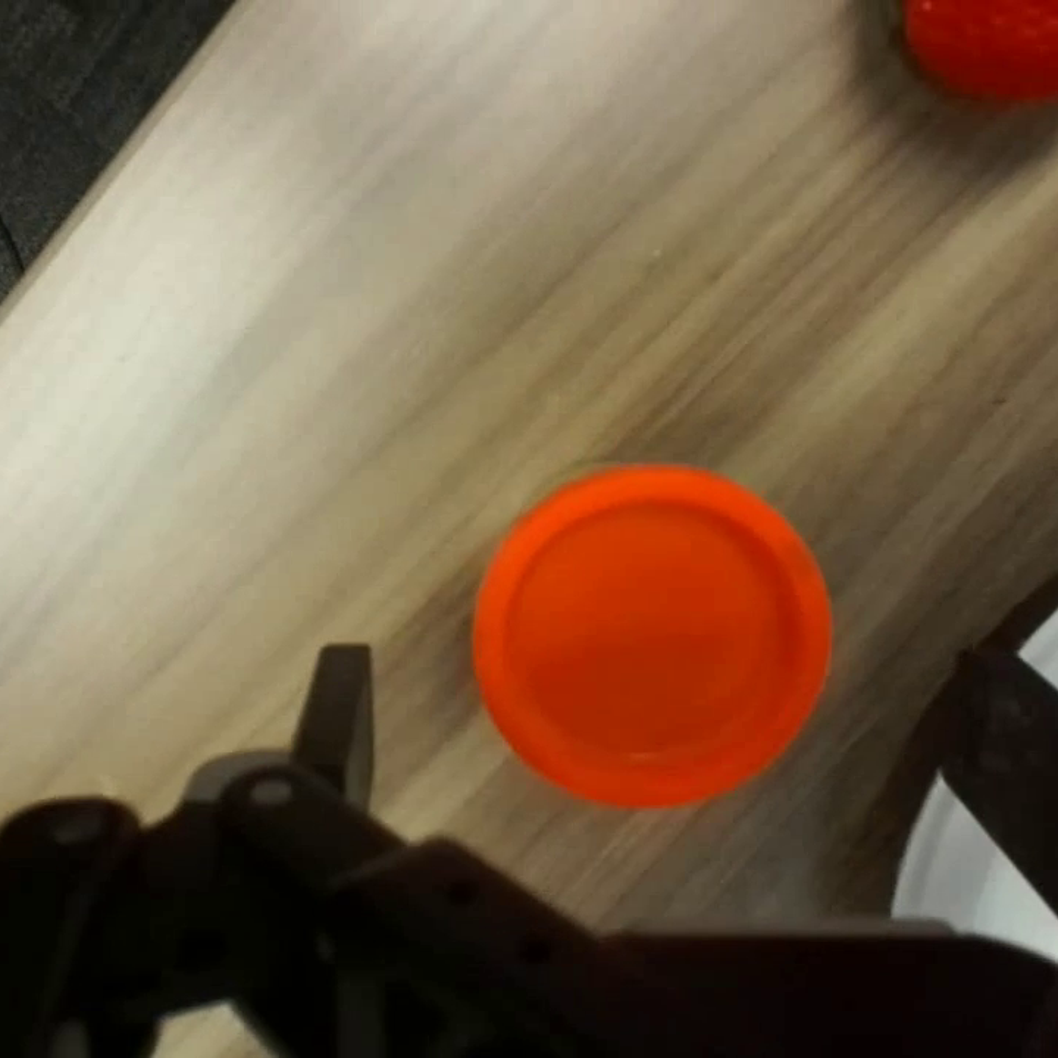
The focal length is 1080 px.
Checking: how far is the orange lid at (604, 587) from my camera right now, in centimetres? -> Estimated at 15.6 centimetres.
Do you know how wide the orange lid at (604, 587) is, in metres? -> It measures about 0.051 metres.
